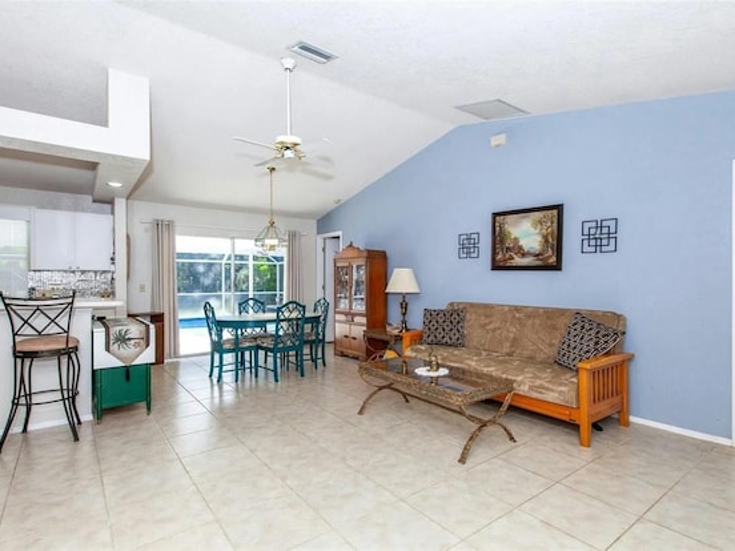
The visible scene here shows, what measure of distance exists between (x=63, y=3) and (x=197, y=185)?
3.24 meters

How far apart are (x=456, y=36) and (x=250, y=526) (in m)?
3.12

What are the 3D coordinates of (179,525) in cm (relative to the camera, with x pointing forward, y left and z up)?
(206, 95, -126)

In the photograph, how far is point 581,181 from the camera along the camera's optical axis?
3.91 m

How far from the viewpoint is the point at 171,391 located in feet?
14.5

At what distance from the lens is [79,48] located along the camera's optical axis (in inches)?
114

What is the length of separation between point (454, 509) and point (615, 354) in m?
2.08

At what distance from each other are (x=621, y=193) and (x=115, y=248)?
5.69 m

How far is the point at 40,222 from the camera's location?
500cm

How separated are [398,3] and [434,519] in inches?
112

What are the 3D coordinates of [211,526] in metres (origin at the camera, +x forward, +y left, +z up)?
(2.05, 0.78, -1.26)

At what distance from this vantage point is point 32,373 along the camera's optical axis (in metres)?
3.37

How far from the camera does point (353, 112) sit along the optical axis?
4315mm

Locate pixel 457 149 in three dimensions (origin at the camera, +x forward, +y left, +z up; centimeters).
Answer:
(506, -111, 155)

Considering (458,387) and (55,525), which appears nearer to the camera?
(55,525)

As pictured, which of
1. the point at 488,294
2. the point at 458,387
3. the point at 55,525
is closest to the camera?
the point at 55,525

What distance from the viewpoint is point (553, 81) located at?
3.29 m

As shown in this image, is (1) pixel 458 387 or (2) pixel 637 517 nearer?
(2) pixel 637 517

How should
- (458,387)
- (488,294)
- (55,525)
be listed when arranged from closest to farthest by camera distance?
(55,525)
(458,387)
(488,294)

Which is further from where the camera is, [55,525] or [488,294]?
[488,294]

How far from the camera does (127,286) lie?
5802mm

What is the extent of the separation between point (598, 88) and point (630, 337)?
2111mm

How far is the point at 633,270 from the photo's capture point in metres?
3.56
